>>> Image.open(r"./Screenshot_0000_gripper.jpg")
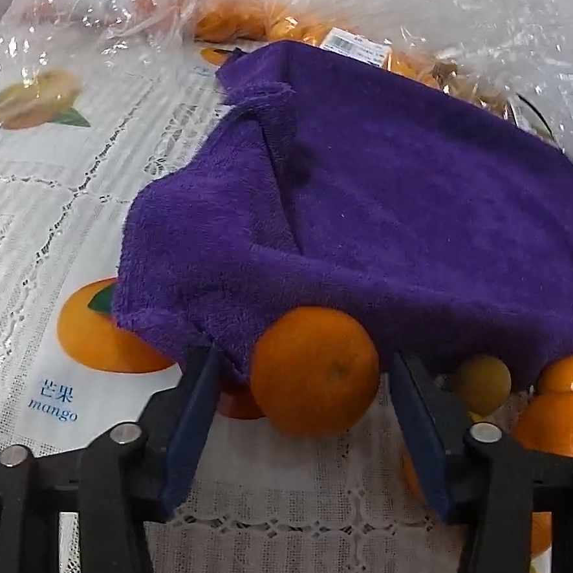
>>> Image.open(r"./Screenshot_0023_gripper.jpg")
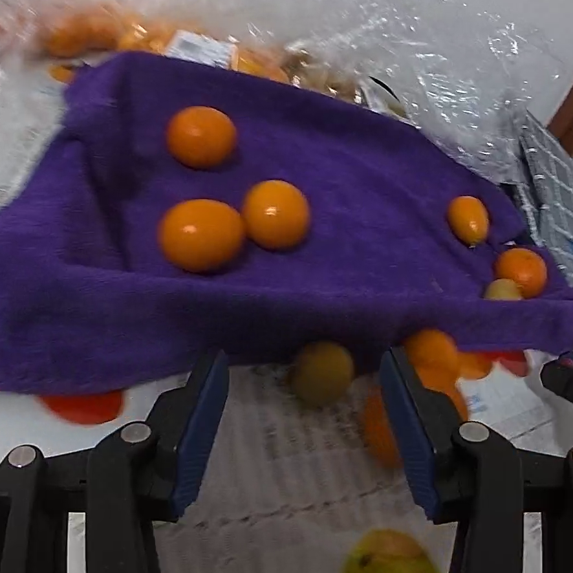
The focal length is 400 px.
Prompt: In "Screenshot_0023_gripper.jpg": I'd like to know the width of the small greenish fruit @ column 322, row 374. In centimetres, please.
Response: 2.4 cm

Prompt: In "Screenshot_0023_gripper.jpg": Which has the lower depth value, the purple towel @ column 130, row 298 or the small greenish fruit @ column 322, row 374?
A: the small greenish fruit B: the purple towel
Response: B

